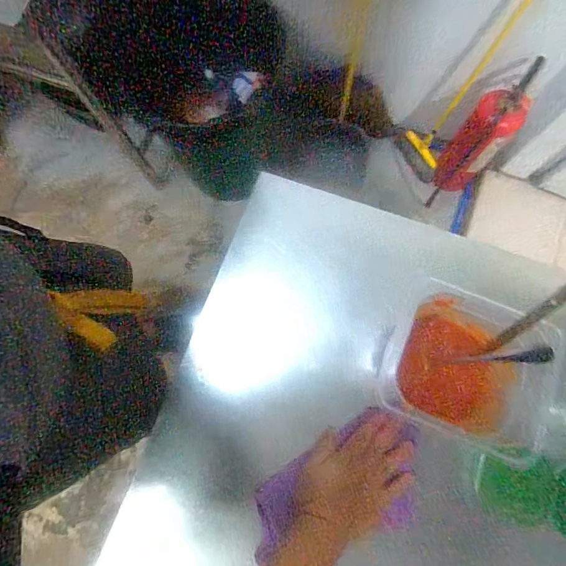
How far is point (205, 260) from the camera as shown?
127.5 centimetres

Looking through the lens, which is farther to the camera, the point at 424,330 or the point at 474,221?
the point at 474,221

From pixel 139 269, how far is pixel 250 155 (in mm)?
540

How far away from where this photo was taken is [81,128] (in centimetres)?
128.1

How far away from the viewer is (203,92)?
1.14 m

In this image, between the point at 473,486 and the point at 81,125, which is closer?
the point at 473,486

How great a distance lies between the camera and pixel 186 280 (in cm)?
125.1

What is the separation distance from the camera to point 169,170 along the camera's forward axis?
1288 millimetres

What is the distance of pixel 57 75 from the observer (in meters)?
0.87

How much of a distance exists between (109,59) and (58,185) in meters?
0.50

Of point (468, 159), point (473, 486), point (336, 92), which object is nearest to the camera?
point (473, 486)

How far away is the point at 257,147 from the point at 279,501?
1.13m

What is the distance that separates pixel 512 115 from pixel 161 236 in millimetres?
1079

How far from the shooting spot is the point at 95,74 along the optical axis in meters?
0.99

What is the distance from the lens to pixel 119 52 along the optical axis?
3.237ft

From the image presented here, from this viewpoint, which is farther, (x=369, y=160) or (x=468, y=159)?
(x=369, y=160)

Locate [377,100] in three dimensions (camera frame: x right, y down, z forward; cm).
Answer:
(30.3, -58.7, 122.1)

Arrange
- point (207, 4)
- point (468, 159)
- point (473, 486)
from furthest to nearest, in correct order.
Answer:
point (468, 159) → point (207, 4) → point (473, 486)

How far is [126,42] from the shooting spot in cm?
98.2

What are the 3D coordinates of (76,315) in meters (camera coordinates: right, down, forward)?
(-0.262, 0.041, 0.481)

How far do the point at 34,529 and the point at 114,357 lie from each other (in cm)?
97.5

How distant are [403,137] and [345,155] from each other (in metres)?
0.20

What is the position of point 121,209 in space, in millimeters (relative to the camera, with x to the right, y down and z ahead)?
(-547, -248, 1288)
